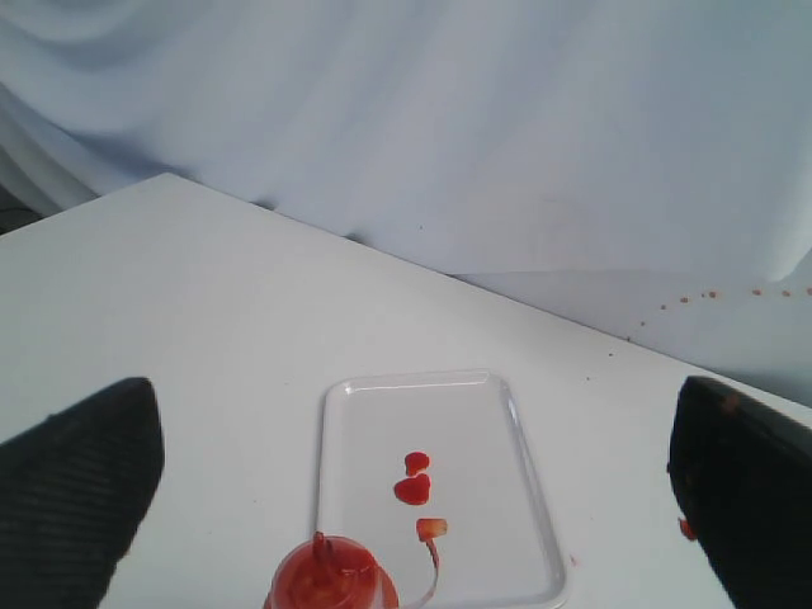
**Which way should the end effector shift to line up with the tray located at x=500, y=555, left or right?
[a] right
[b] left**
[a]

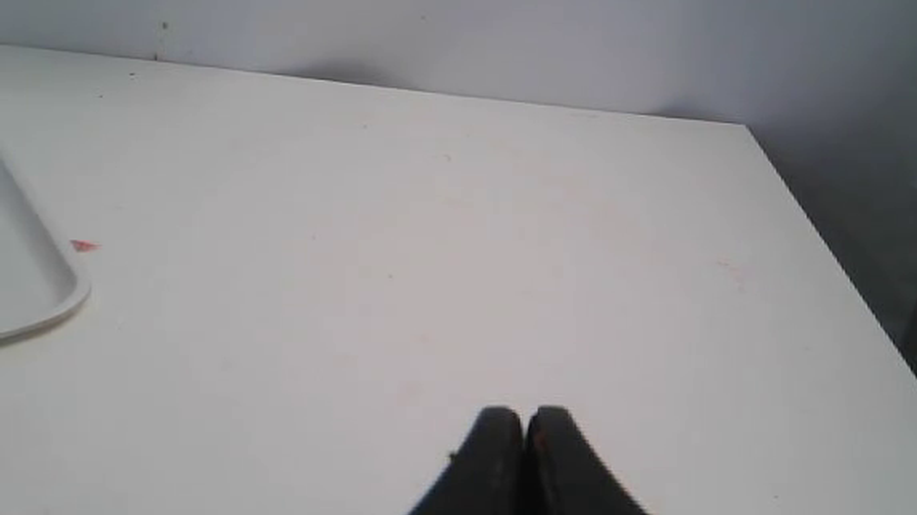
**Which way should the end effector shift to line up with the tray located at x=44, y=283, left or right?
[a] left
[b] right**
[a]

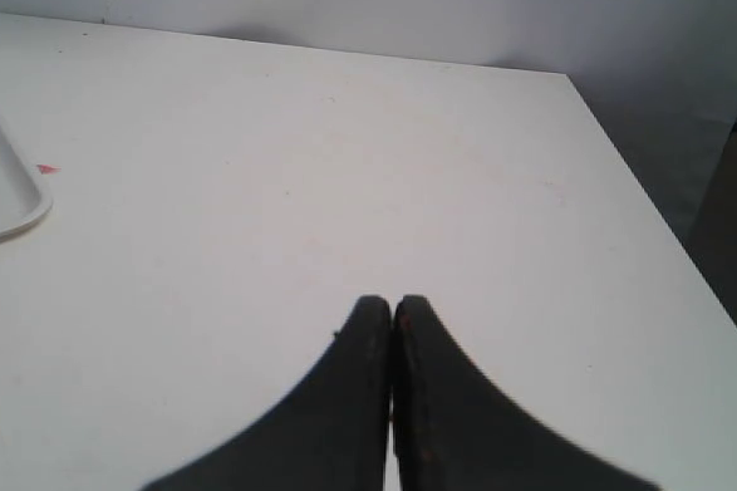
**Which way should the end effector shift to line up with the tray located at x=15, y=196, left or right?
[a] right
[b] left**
[b]

